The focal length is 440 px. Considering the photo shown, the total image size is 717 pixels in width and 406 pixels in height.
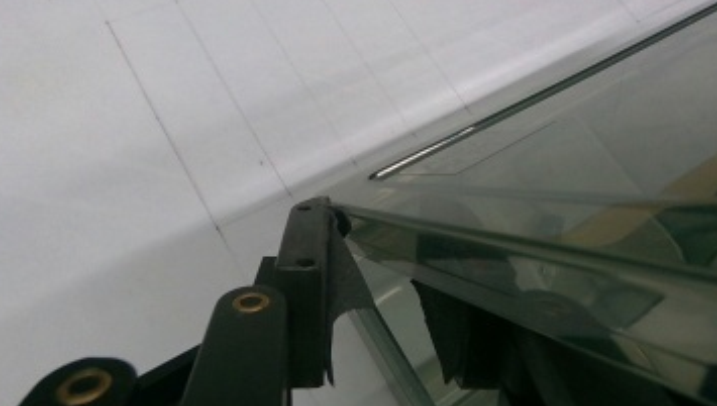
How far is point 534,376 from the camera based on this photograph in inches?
2.51

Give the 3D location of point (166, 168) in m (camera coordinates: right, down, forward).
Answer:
(-0.074, -0.013, 0.164)

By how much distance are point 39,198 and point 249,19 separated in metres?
0.113

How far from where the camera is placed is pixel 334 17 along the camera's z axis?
8.06 inches

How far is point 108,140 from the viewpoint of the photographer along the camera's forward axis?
163mm

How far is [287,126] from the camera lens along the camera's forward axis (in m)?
0.181

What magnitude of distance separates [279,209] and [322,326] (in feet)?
0.318

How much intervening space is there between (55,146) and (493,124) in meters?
0.180

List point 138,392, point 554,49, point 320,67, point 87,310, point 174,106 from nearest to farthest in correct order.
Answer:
point 138,392, point 87,310, point 174,106, point 320,67, point 554,49

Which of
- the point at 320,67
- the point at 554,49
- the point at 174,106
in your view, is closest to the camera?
the point at 174,106

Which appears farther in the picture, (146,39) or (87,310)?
(146,39)

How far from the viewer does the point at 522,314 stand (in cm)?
7.1

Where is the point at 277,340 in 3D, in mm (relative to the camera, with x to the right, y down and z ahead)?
(-12, 20, 63)

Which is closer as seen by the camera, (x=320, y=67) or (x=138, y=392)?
(x=138, y=392)

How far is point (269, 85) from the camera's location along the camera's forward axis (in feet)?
0.609

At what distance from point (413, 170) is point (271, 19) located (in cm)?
9.4

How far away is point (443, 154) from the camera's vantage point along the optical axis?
0.629 ft

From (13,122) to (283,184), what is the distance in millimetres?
104

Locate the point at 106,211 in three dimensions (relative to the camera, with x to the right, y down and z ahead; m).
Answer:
(-0.092, 0.003, 0.154)

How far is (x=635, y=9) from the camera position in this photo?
24.9 cm

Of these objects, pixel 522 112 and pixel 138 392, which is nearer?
pixel 138 392

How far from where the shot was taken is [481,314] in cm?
7.8

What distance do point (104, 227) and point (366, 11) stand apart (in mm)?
149
